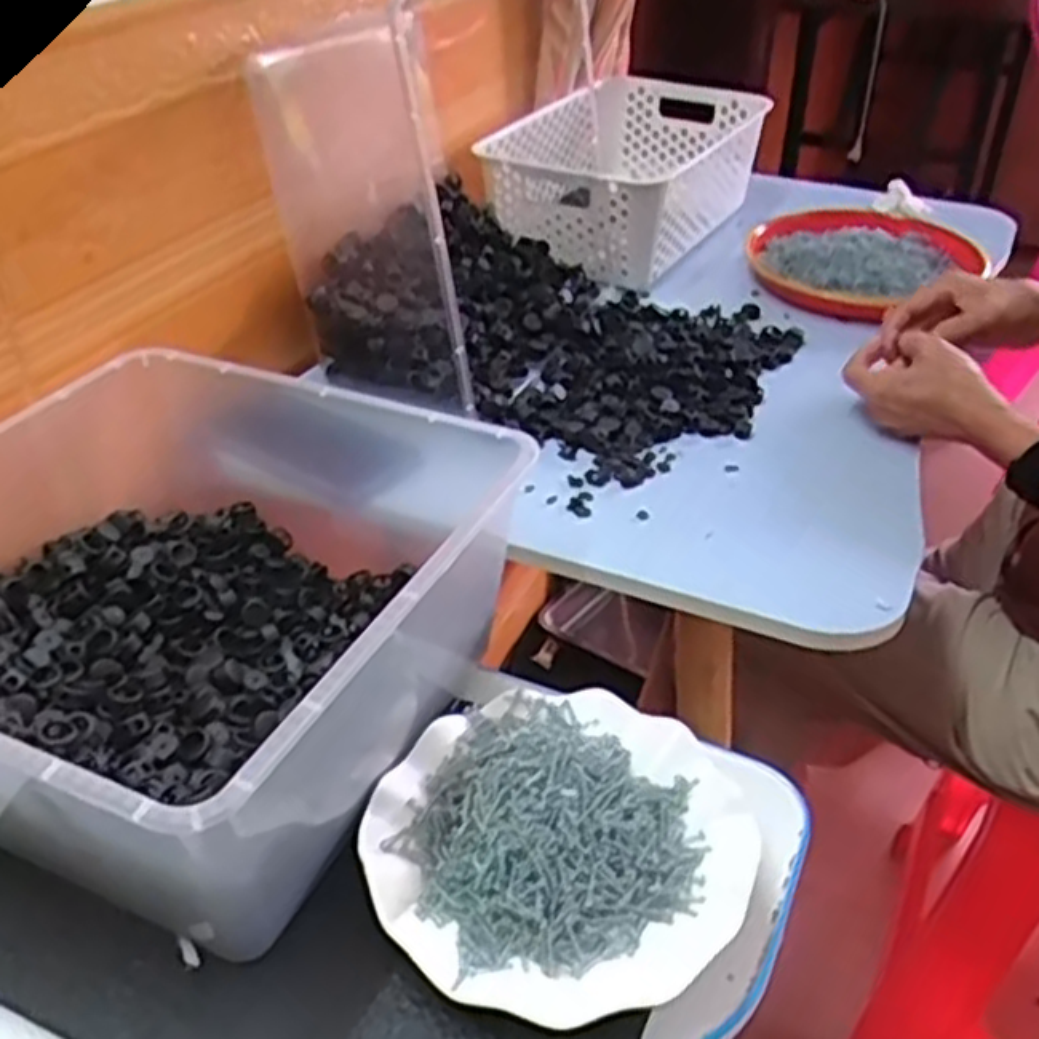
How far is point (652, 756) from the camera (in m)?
0.48
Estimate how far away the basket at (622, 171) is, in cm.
104.1
